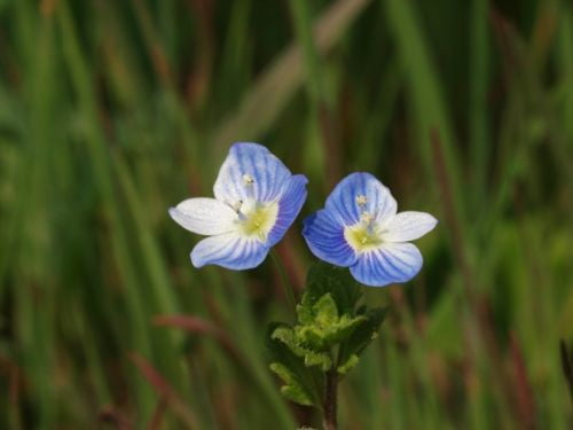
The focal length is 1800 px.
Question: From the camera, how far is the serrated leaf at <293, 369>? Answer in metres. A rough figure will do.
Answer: 0.14 metres

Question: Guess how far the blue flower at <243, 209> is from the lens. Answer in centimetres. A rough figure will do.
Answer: 15 centimetres

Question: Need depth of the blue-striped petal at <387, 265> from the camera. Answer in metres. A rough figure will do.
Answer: 0.14 metres

